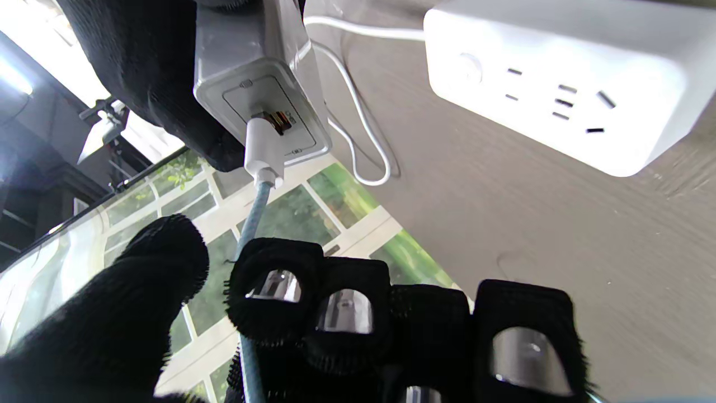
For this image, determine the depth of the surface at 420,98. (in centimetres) 26.6 cm
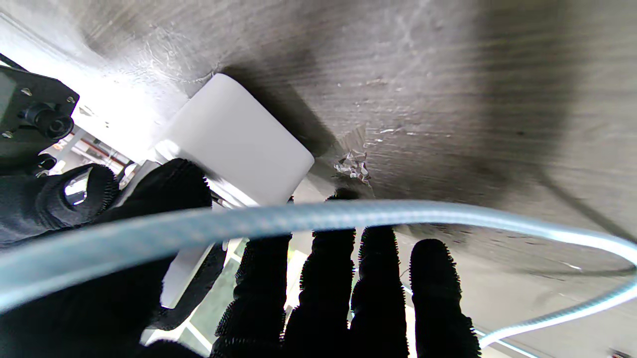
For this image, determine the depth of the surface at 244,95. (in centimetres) 8.7 cm
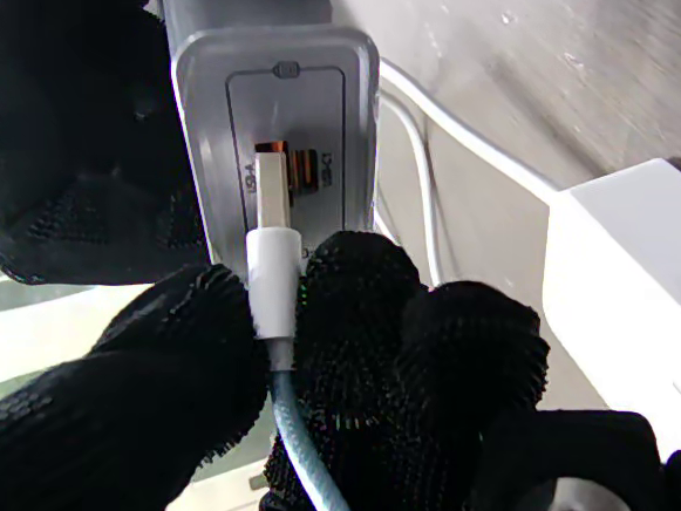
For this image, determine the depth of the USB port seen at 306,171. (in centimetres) 13.8 cm
